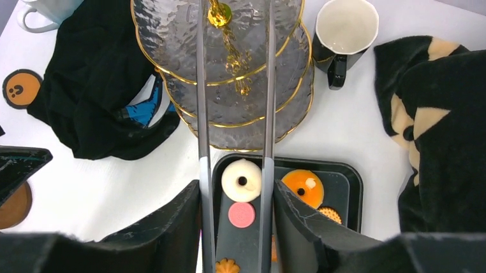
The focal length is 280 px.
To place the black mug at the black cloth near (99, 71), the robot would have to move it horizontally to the left in the image.
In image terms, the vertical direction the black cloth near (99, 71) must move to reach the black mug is up.
